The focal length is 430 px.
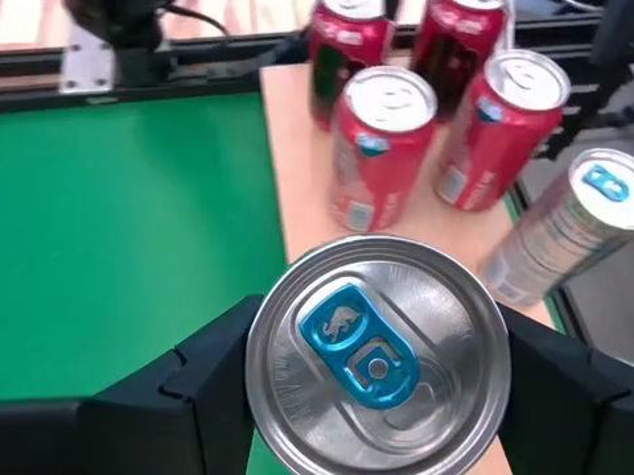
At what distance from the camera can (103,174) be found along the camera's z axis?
423 mm

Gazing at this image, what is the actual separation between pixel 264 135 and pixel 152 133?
0.116 meters

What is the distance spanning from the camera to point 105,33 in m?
0.405

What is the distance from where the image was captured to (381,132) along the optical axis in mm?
250

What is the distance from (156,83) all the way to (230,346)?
447mm

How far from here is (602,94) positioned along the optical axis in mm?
564

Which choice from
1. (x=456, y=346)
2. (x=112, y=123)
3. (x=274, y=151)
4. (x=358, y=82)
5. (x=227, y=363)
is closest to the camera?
(x=227, y=363)

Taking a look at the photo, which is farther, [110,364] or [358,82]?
[110,364]

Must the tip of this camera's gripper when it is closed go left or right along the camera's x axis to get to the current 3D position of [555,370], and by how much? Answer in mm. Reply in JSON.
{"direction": "right", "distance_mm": 25}

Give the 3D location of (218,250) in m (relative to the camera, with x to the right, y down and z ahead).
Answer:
(-0.090, 0.012, 0.395)

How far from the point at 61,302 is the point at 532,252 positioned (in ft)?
1.214

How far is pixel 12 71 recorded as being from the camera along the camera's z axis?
1.485ft

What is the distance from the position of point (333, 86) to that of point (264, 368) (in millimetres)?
286

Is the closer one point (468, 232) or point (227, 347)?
point (227, 347)

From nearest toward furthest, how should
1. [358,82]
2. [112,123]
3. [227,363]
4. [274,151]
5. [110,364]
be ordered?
[227,363] < [358,82] < [110,364] < [274,151] < [112,123]

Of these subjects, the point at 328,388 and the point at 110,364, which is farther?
the point at 110,364

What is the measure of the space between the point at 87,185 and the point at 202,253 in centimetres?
13.6

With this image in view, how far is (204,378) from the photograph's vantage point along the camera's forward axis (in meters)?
0.065

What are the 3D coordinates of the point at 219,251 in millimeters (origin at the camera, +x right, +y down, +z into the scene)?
(-88, 13, 394)

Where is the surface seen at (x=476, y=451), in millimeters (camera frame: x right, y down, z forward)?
(32, 43, 83)

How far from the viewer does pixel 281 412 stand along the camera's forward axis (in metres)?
0.088

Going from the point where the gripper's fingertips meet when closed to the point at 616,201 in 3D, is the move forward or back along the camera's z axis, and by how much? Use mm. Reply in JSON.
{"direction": "forward", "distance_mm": 113}

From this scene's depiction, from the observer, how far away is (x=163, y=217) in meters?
0.407

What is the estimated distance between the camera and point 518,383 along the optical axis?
0.078 metres

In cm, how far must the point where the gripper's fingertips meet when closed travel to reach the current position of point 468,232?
27.5

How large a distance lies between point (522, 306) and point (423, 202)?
0.380 ft

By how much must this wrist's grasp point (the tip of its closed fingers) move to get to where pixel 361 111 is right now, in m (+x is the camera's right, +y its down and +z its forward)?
(0.013, -0.095, 0.145)
